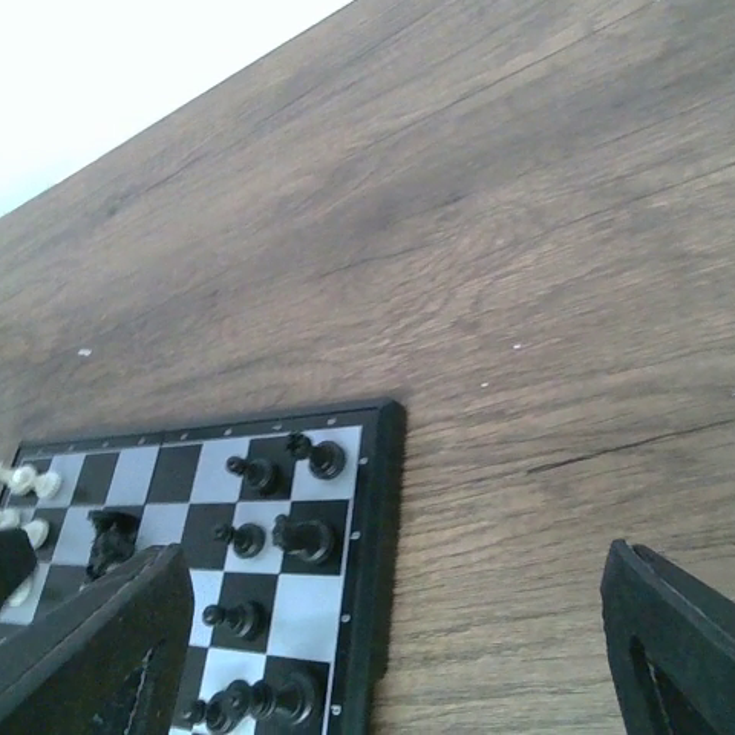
How should the jaws travel relative to themselves to get to the board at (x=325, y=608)? Answer in a sentence.
Answer: Seen from the gripper's frame, the fingertips reach the board by moving 2.7cm to the left, 11.7cm down and 10.3cm forward.
How far does the black pawn at (x=325, y=458) sit to either side of the jaws? Answer in a sentence.
Answer: The lateral shift required before the jaws line up with the black pawn at (x=325, y=458) is 3.0cm to the left.
Teleop check — nudging the hand 26cm forward, would it still be short of the black pawn at (x=325, y=458)?
Answer: No
